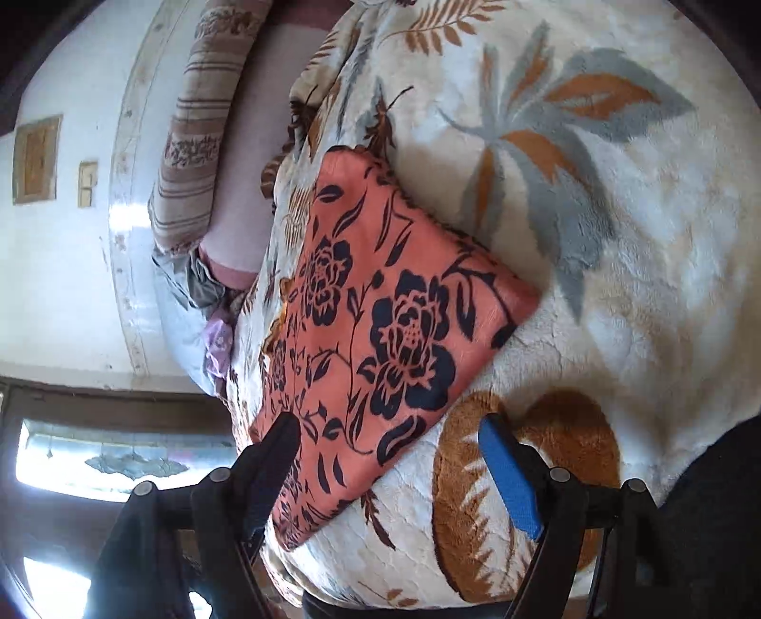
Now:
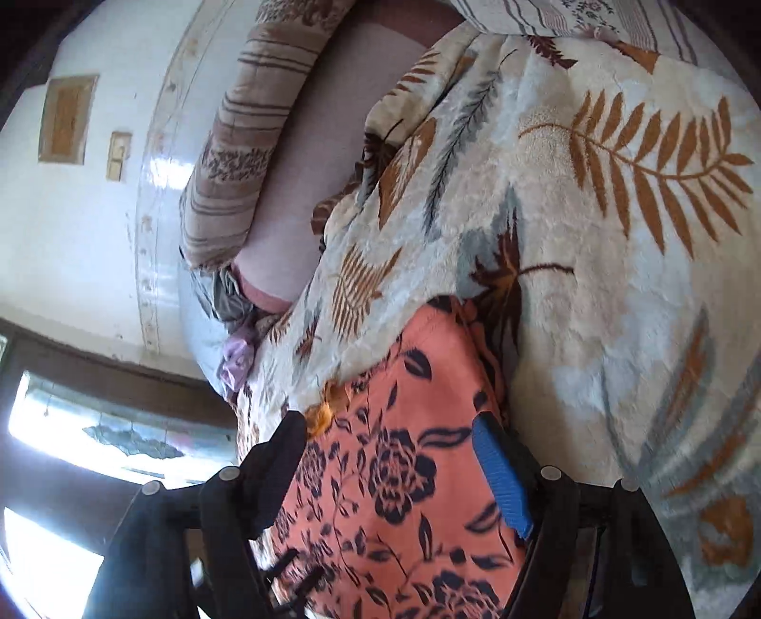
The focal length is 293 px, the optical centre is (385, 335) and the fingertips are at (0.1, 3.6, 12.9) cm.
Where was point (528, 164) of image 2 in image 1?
[382, 58]
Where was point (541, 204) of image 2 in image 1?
[391, 71]
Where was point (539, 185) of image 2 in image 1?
[388, 63]
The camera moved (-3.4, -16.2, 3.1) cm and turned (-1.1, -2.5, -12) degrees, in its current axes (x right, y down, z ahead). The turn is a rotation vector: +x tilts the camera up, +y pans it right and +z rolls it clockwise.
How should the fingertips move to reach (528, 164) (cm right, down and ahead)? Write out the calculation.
Match in image 1: (382, 58)
Lens distortion: too large to triangulate
Estimated depth ≈ 16.2 cm
Right of the camera ≈ 10.0 cm
Down from the camera ≈ -12.0 cm
Offset = (right, down, depth) − fingertips = (10.0, -12.0, 16.2) − (0.1, 3.6, 12.9) = (9.9, -15.6, 3.3) cm
Between the fingers? no
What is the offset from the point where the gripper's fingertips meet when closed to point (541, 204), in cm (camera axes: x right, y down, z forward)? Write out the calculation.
Match in image 1: (391, 71)
Lens distortion: too large to triangulate
Estimated depth ≈ 15.6 cm
Right of the camera ≈ 10.1 cm
Down from the camera ≈ -8.5 cm
Offset = (right, down, depth) − fingertips = (10.1, -8.5, 15.6) − (0.1, 3.6, 12.9) = (10.0, -12.1, 2.7) cm
Between the fingers? no
